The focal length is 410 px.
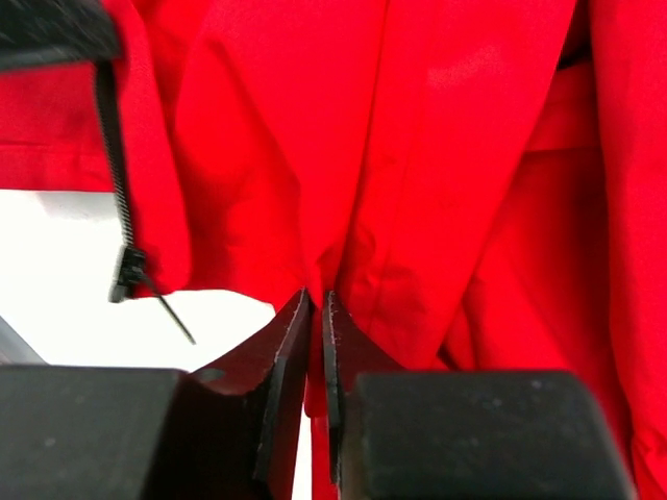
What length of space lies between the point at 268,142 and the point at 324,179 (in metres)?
0.033

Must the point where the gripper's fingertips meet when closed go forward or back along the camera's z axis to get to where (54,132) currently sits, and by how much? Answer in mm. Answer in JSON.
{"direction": "forward", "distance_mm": 66}

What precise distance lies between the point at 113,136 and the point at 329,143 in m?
0.071

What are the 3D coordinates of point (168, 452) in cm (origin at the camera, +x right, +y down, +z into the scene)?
(-1.3, 1.6, 3.2)

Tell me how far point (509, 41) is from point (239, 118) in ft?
0.307

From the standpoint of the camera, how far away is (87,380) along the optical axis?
33 mm

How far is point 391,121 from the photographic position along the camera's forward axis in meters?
0.137

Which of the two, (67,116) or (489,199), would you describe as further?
(67,116)

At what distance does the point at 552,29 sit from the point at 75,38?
0.465 ft

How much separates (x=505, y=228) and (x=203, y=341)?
0.547 ft

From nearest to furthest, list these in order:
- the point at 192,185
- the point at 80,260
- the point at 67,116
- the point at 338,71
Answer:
the point at 338,71
the point at 192,185
the point at 67,116
the point at 80,260

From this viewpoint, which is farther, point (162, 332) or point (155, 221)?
point (162, 332)

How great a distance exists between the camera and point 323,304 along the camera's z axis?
0.434 feet

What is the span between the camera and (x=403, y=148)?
0.453 ft

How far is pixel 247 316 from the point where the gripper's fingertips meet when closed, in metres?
0.085

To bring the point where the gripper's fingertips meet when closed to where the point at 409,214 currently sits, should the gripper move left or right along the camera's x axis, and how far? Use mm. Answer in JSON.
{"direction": "right", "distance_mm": 32}

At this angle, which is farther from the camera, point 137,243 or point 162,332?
point 162,332

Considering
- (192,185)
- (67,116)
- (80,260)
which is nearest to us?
(192,185)

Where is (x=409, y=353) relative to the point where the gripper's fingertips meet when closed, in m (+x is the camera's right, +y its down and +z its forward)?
(0.035, 0.020, 0.005)

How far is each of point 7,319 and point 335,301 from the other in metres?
0.278

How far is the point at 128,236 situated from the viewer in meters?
0.137

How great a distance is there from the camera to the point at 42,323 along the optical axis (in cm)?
27.2

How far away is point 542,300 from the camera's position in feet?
0.532

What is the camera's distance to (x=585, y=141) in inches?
5.83

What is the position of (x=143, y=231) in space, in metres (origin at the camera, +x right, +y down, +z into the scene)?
(-0.065, -0.008, 0.138)

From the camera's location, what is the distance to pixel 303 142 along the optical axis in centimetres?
13.3

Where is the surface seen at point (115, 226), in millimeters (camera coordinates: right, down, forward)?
(-144, -20, 267)
